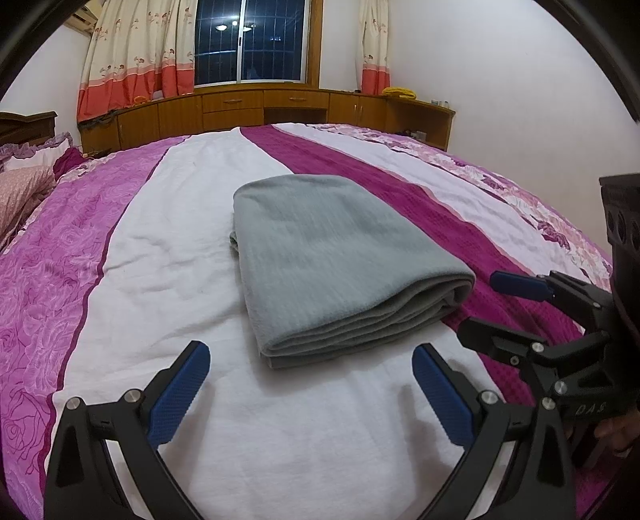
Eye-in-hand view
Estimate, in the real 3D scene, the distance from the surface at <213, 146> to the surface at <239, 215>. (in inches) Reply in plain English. Taking depth into account, the surface at <213, 146> and the surface at <239, 215> are 22.5 inches apart.
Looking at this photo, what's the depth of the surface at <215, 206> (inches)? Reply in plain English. The estimated depth of the surface at <215, 206> from the camera is 11.2 inches.
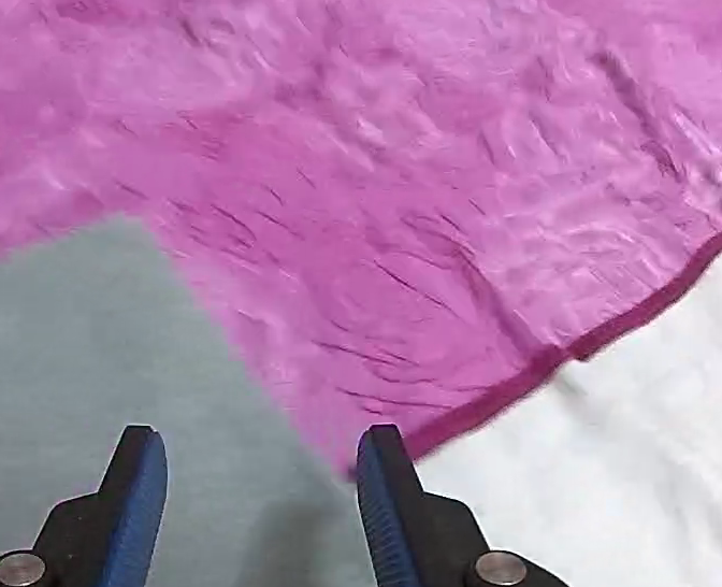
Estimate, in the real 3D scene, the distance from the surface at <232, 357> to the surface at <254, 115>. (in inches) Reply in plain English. Taking depth into account, the surface at <232, 357> and the surface at <254, 115> are 4.9 inches apart.
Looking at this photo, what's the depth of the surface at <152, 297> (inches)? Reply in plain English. The estimated depth of the surface at <152, 297> from the camera is 7.1 inches.
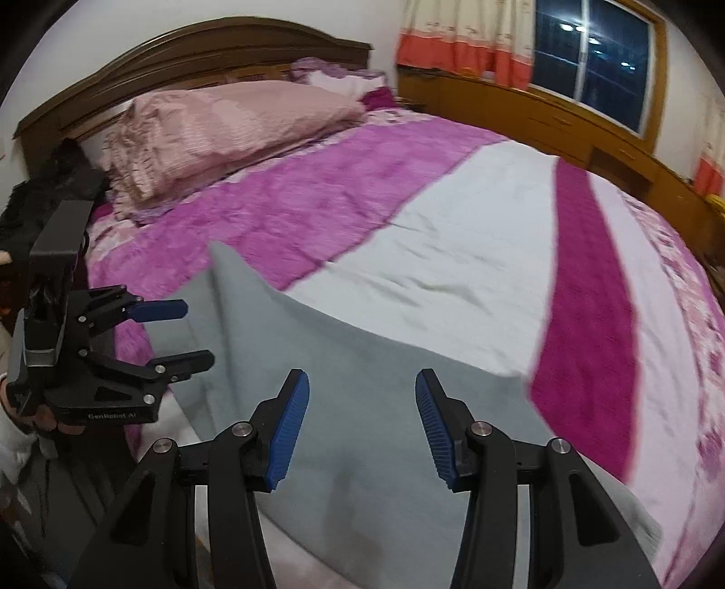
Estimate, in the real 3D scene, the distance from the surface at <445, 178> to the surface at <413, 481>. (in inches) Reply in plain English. Taking depth into account, the surface at <445, 178> and the surface at <413, 481> are 23.8 inches apart.
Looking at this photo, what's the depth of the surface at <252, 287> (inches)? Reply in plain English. The estimated depth of the surface at <252, 287> from the camera is 12.2 inches.
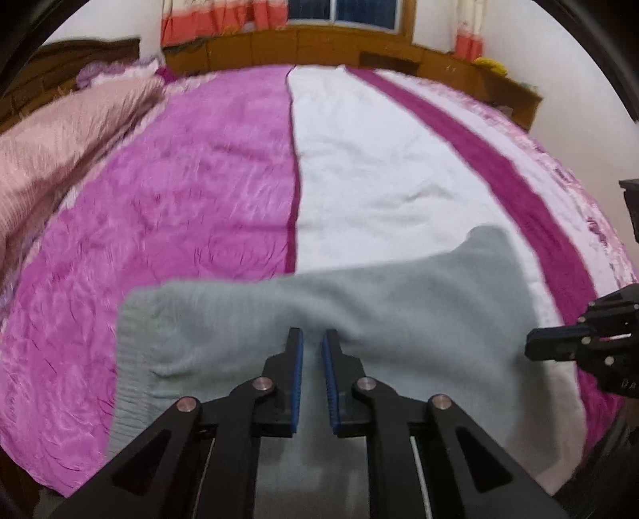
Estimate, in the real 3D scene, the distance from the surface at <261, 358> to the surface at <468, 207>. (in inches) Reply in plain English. Taking depth into account, the surface at <261, 358> and the surface at <468, 207> are 11.3 inches apart.
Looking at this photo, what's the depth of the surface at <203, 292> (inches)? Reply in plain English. The estimated depth of the surface at <203, 292> from the camera is 5.2 inches.
